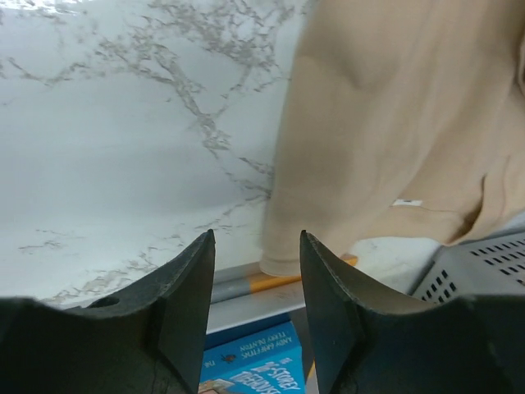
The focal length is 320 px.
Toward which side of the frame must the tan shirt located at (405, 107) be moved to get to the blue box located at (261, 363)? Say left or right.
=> Left.
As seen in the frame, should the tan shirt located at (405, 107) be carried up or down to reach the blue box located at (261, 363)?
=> Down.
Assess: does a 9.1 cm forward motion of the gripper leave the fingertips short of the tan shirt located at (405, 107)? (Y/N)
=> N.
